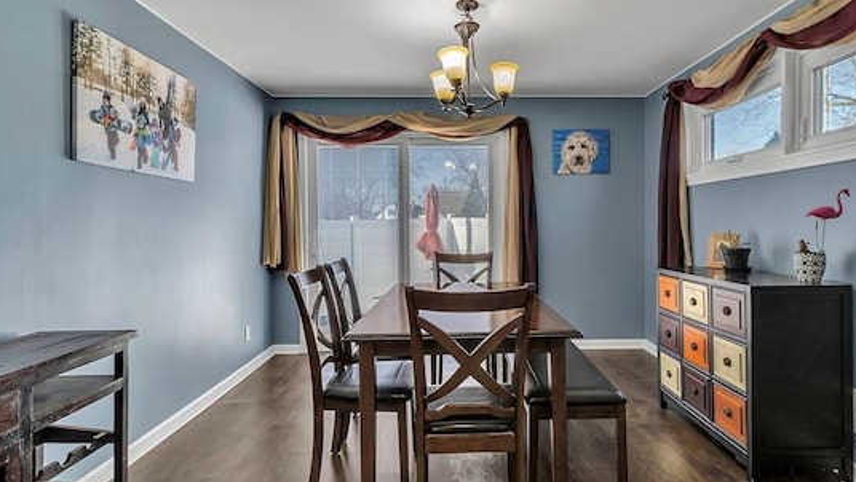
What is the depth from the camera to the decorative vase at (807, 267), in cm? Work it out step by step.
Edge pixels: (793, 267), (826, 267)
True span parallel to the image plane ≈ 15.4 cm
Span in the image = 826 − 793 = 33 px
Focal length ≈ 510 px
Distance = focal length × true span / span in the image = 510 × 15.4 / 33 = 238.0 cm
